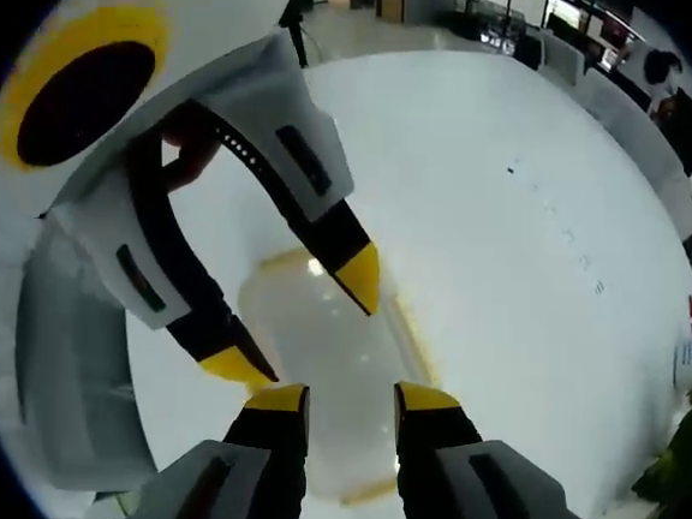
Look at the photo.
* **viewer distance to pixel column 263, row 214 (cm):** 29.1
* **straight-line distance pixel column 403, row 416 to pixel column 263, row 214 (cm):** 26.8
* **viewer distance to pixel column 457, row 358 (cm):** 20.2
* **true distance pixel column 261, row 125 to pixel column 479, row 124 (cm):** 42.2
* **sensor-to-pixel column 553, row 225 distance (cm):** 25.0
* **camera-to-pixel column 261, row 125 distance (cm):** 6.6
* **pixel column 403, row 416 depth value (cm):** 7.9
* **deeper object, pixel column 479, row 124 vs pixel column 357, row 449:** pixel column 479, row 124
